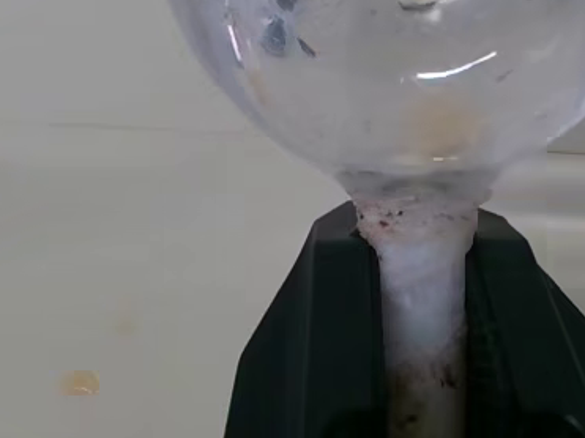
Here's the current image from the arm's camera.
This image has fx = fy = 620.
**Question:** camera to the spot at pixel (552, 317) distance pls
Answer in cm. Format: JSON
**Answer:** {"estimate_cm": 6.5}

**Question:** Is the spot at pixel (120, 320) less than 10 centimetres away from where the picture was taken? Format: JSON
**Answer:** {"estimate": false}

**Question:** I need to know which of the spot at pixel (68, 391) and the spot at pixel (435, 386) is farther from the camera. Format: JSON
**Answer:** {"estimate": "spot at pixel (68, 391)"}

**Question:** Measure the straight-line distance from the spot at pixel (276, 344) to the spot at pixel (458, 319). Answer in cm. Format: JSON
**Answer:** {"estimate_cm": 2.1}

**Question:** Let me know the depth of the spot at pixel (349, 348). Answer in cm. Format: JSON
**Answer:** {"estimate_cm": 6.3}

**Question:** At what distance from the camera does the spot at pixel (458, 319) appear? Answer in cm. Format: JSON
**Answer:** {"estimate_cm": 7.0}

